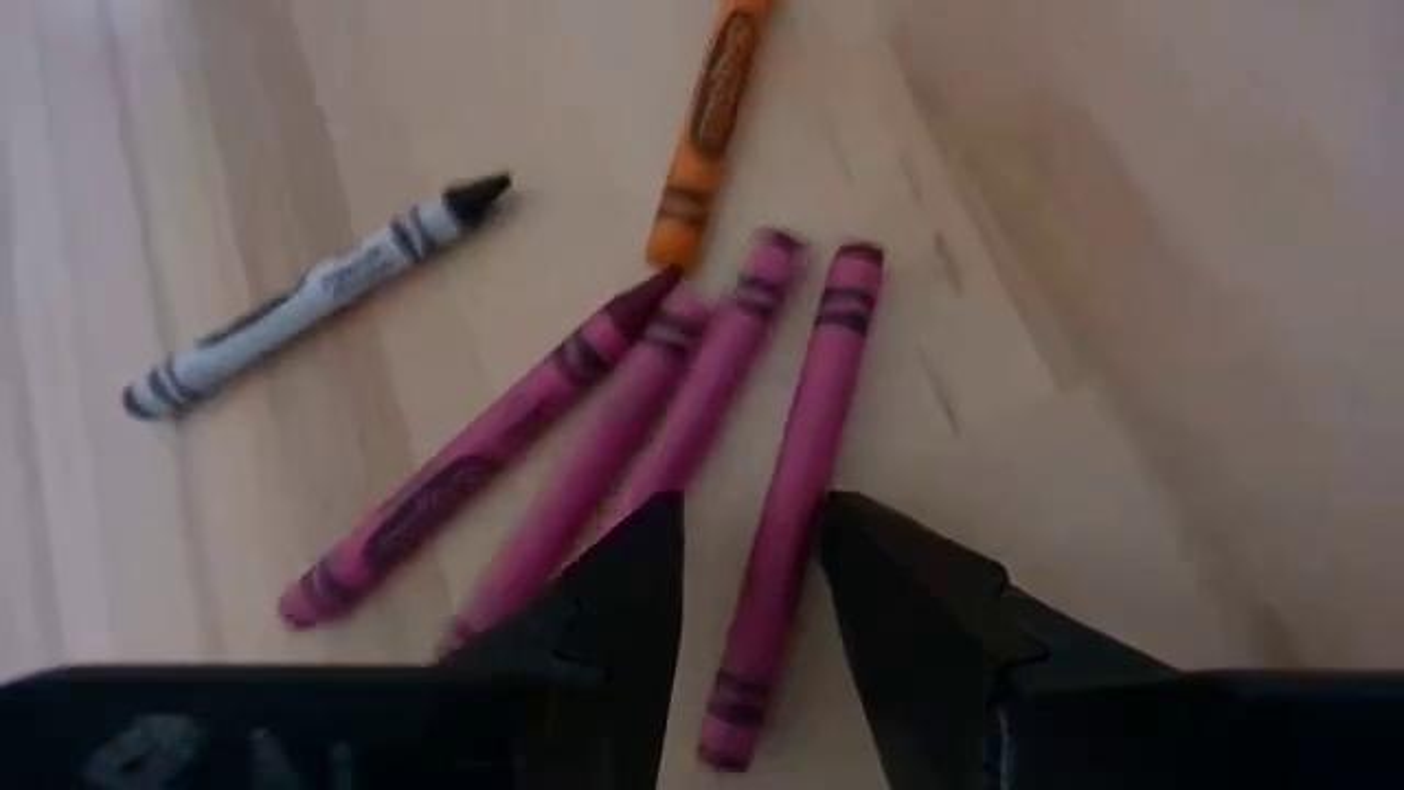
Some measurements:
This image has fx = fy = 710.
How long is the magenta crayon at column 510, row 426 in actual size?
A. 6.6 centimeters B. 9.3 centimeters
B.

